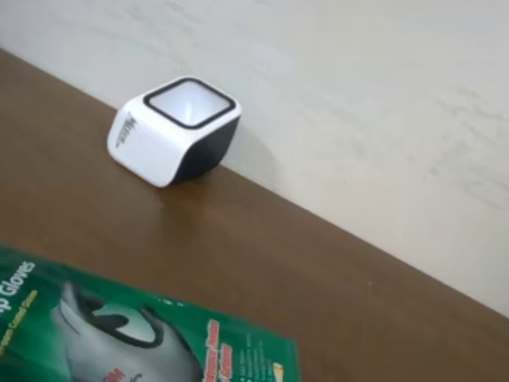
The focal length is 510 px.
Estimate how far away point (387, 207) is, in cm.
61.8
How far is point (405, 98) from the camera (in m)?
0.568
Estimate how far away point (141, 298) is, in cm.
34.8
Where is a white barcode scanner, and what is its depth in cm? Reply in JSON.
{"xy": [174, 126], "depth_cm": 50.8}
